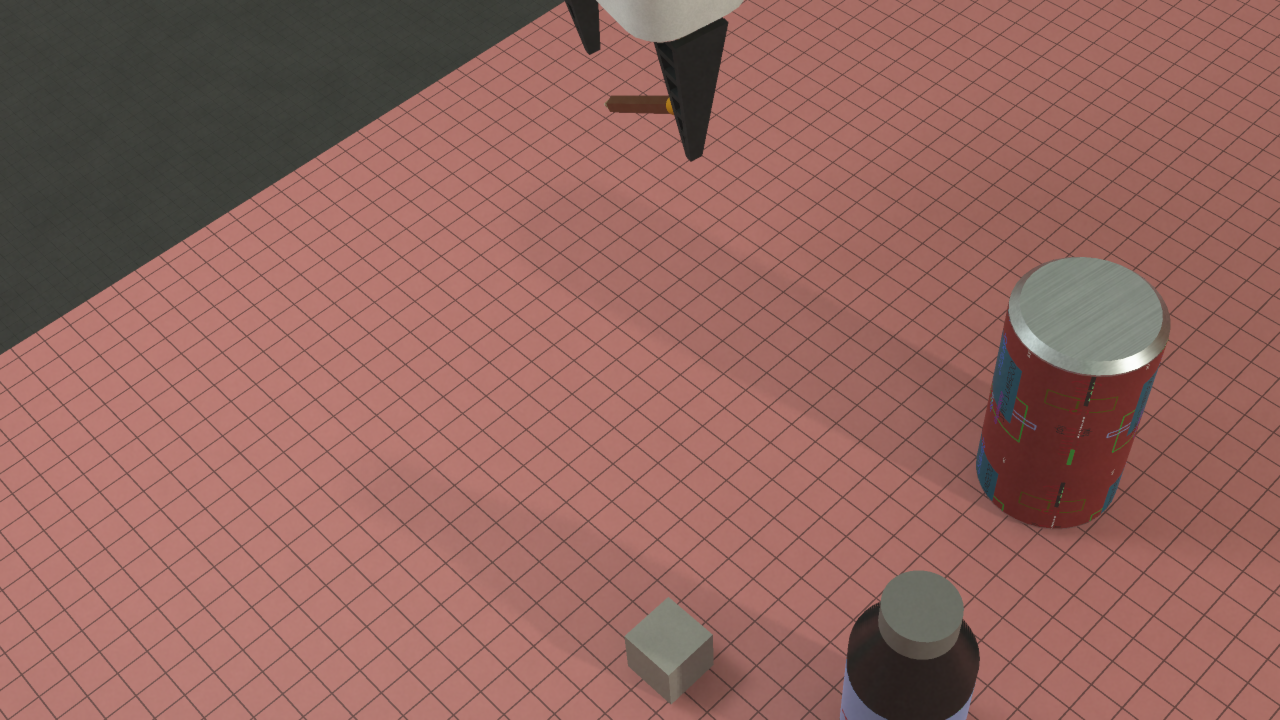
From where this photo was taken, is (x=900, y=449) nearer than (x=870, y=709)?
No

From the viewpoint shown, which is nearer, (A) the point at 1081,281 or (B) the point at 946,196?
(A) the point at 1081,281

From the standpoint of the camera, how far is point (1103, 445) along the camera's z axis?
0.639m

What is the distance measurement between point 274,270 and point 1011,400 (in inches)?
16.31

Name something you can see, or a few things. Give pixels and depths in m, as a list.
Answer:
- can (1069, 389): 0.611 m
- block (669, 650): 0.634 m

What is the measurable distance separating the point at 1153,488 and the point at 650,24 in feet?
1.120

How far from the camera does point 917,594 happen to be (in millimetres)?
545

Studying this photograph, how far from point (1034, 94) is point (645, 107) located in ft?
1.099

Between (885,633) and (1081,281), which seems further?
(1081,281)

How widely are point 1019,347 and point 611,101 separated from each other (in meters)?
0.219

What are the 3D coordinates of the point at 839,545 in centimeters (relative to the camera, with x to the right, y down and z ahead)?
(9.3, 8.7, 69.4)

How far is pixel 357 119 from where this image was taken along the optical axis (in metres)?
1.969

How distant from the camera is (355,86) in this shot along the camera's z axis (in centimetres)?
201.3

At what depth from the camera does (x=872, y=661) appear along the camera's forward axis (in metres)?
0.556

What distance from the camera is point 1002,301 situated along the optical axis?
784mm

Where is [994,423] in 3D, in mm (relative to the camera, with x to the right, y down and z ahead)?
(159, 29, 667)

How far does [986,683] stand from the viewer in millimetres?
645

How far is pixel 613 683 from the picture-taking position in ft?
2.148
